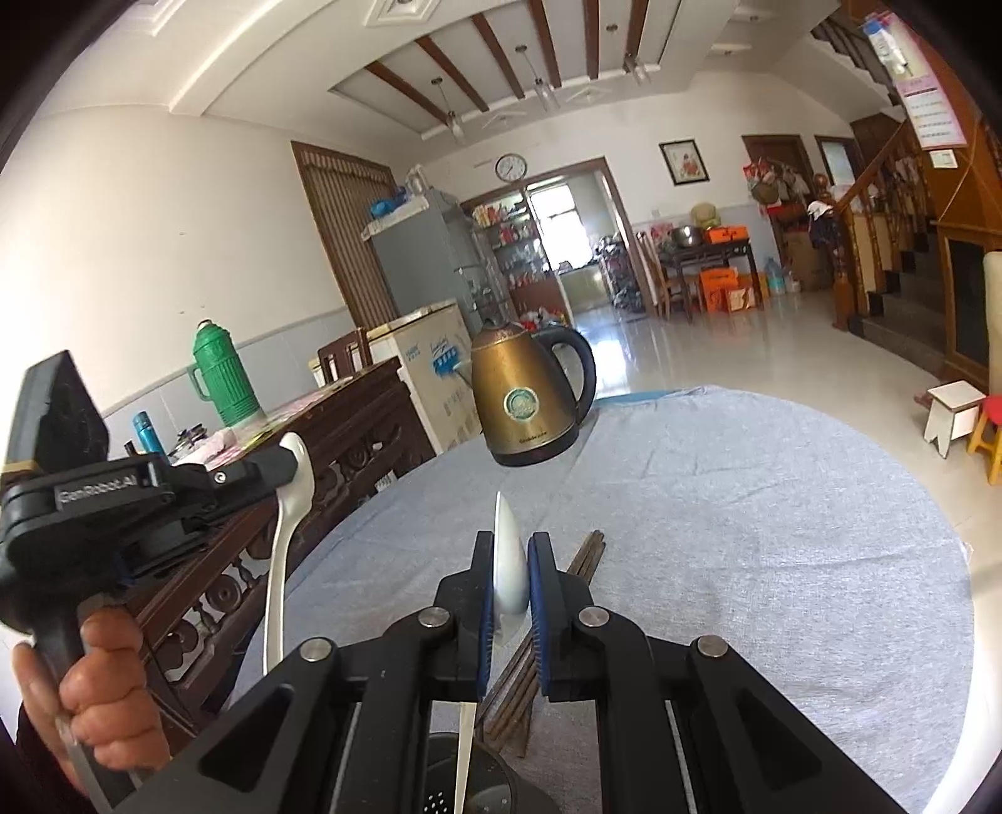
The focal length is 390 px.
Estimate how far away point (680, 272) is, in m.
3.306
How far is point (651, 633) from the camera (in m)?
0.267
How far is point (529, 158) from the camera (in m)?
3.605
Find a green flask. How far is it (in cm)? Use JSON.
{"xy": [220, 365], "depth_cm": 80.3}
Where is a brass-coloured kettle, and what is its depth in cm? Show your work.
Position in the image: (530, 414)
Opposite edges: (508, 323), (562, 451)
Span in the image = √((562 − 508)² + (451 − 323)²) = 139 px
True span ≈ 21.7 cm
Distance from the camera = focal length × true span ÷ span in the image = 390 × 21.7 ÷ 139 = 60.9 cm
